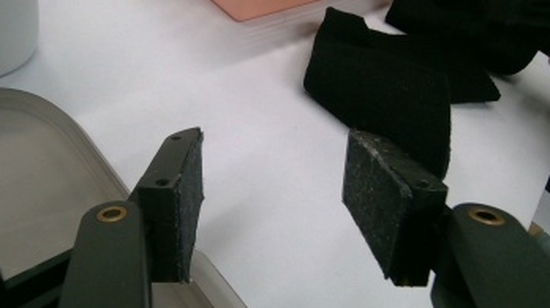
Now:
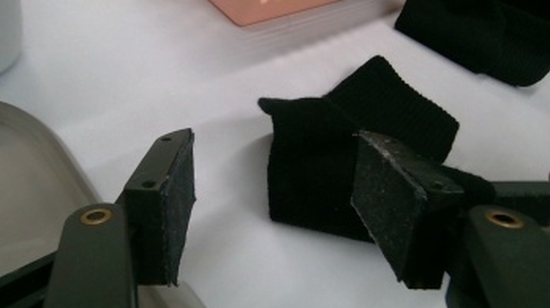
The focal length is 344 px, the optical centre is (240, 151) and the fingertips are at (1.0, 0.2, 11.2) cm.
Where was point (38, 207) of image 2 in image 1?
[65, 189]
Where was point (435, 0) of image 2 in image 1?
out of view
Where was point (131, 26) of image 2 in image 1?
[137, 22]
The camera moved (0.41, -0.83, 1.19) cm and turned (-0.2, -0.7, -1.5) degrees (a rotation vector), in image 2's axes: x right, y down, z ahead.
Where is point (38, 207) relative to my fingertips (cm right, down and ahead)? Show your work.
In image 1: (65, 189)
Lens distortion: small
With the camera's turn undone = (65, 189) rotated by (0.2, 0.7, 1.5) degrees = (69, 183)
Parallax in x = 69 − 38 = 31 px
Pixels from centre = 69 − 240 = -171 px
Depth = (focal length × move right − pixels from centre × move ahead) / parallax = (344 × 0.41 − (-171) × 1.19) / 31 = (141.04 − (-203.49)) / 31 = 344.53 / 31 = 11.1 cm
Right of the camera = (x − centre x) × depth / focal length = (38 − 240) × 11.1 / 344 = -6.5 cm
Down from the camera = (y − centre y) × depth / focal length = (207 − 151) × 11.1 / 344 = 1.8 cm
Offset = (right, down, depth) − fingertips = (-6.5, 1.8, 11.1) − (1.0, 0.2, 11.2) = (-7.5, 1.6, -0.1) cm
Would closing now pinch that exact spot? no
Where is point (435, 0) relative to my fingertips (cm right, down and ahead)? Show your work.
In image 1: out of view, so can't triangulate
Estimated depth ≈ 27.9 cm
Right of the camera ≈ 16.0 cm
Down from the camera ≈ -12.4 cm
Offset = (right, down, depth) − fingertips = (16.0, -12.4, 27.9) − (1.0, 0.2, 11.2) = (15.0, -12.6, 16.7) cm
Would closing now pinch that exact spot? no
